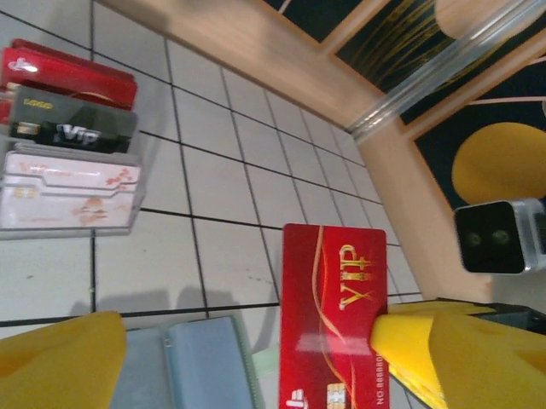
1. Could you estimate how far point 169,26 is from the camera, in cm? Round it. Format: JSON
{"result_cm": 52}
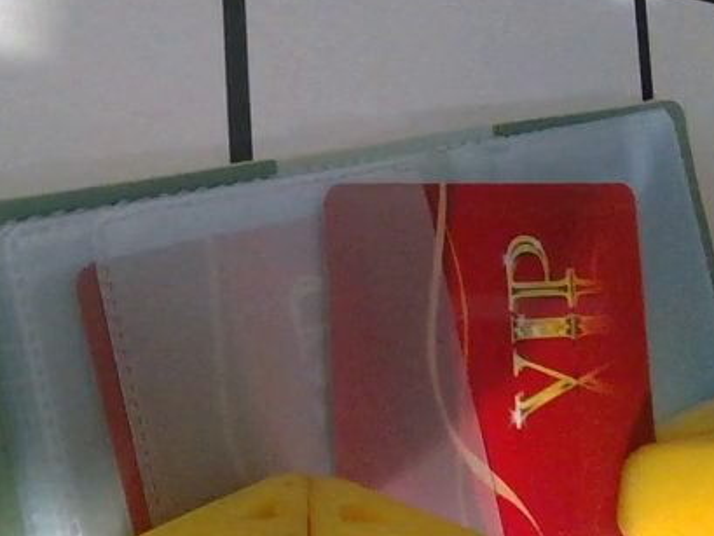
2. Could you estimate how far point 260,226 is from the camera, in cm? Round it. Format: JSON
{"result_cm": 10}
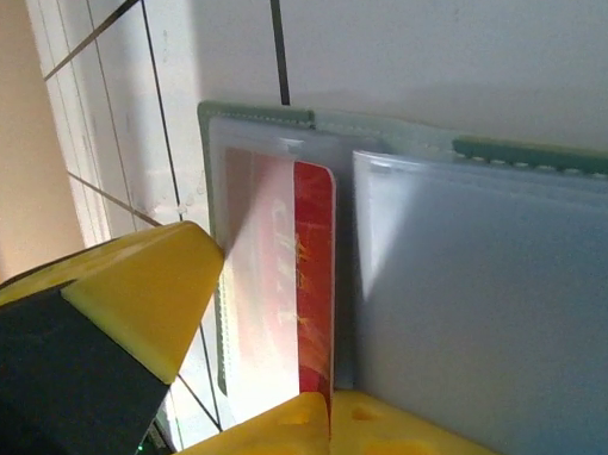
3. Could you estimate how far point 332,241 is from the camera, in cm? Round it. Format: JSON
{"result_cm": 9}
